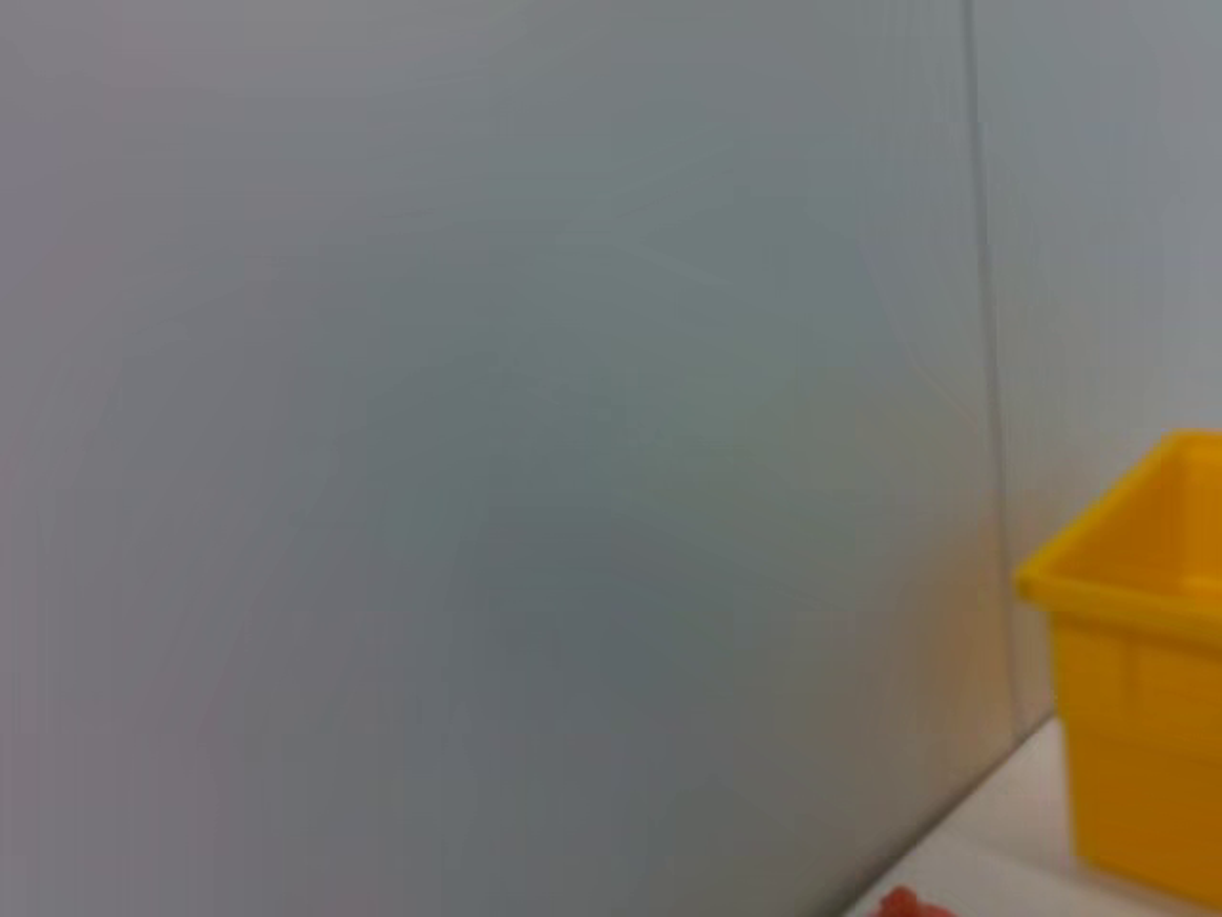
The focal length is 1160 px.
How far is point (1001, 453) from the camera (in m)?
0.446
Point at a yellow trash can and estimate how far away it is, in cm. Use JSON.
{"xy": [1159, 726], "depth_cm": 36.2}
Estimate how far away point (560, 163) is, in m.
0.296
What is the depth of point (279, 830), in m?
0.274
